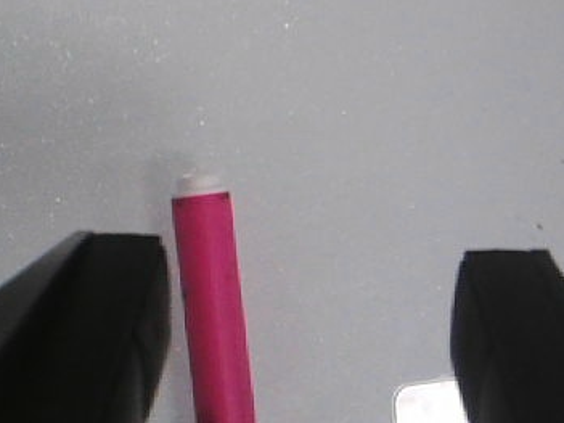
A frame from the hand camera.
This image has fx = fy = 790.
Euclidean pixel (82, 388)–pixel (421, 53) (cm): 17
Euclidean pixel (49, 325)–pixel (55, 158) (cm): 13
camera range to pixel (49, 325) (cm): 10
closer: pixel (82, 388) or pixel (421, 53): pixel (82, 388)
range to pixel (378, 79) (cm): 23
depth reading for pixel (55, 158) (cm): 21
